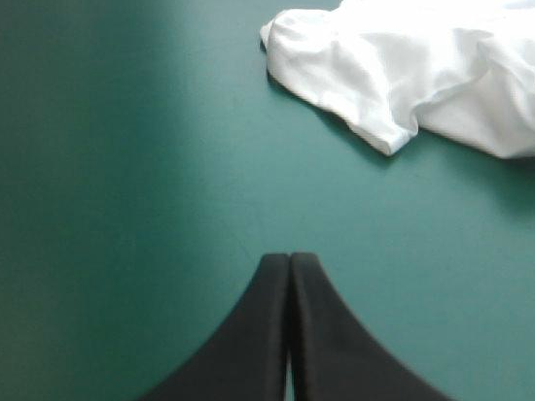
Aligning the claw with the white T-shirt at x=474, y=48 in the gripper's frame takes 0.11 meters right and 0.03 meters up.
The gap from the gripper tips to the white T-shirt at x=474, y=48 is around 0.23 meters.
